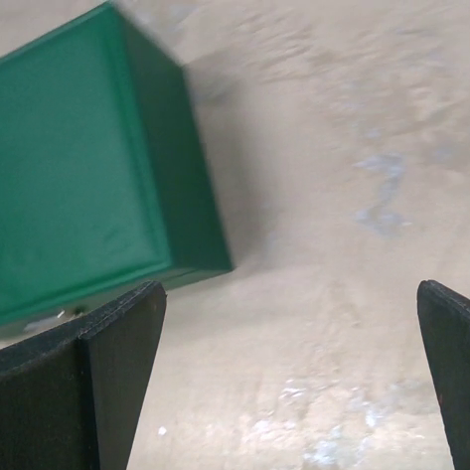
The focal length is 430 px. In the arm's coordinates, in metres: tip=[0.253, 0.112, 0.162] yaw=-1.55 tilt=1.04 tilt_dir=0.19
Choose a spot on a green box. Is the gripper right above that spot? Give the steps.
Green box: pixel (42, 201)
Where the gripper would land: (354, 293)
Offset right in the picture ≈ -0.174 m
Offset up in the picture ≈ 0.055 m
Picture right, in the arm's axes = (cos(yaw), sin(yaw)) = (cos(-1.55), sin(-1.55)) = (0.021, -1.000)
Picture up, in the arm's axes = (-sin(yaw), cos(yaw)) = (1.000, 0.021)
Move = offset right × picture right + offset up × picture up = -0.174 × (0.021, -1.000) + 0.055 × (1.000, 0.021) = (0.051, 0.175) m
New position = tip + move = (0.253, 0.112) + (0.051, 0.175) = (0.304, 0.287) m
Distance to move = √(0.051² + 0.175²) = 0.182 m
Lined up (within 0.02 m)? 0.182 ≥ 0.02, so no
